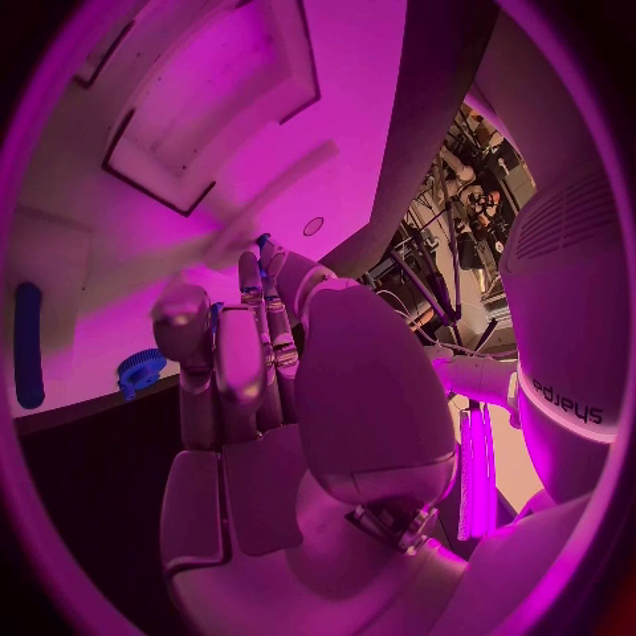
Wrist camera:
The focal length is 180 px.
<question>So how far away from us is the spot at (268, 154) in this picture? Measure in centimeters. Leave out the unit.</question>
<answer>7.7</answer>
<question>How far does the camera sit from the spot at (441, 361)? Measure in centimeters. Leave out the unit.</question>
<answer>41.0</answer>
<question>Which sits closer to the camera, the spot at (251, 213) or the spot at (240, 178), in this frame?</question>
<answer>spot at (240, 178)</answer>
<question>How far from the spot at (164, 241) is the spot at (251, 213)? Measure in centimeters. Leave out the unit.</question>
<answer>5.5</answer>
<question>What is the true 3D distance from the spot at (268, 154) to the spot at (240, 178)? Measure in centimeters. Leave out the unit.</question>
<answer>1.8</answer>
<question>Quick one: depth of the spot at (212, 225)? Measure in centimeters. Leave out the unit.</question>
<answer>9.4</answer>
